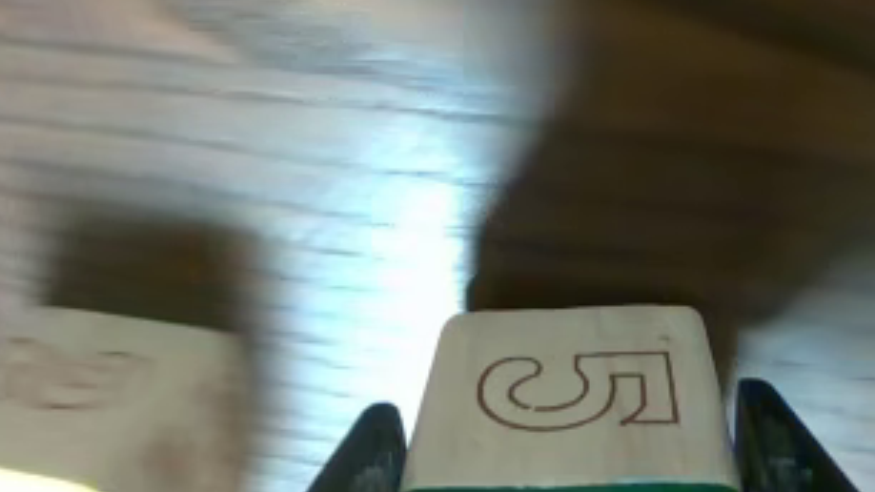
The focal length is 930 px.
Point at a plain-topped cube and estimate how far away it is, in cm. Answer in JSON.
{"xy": [570, 481], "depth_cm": 7.6}
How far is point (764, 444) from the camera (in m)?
0.077
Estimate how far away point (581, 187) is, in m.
0.105
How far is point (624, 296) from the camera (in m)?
0.108
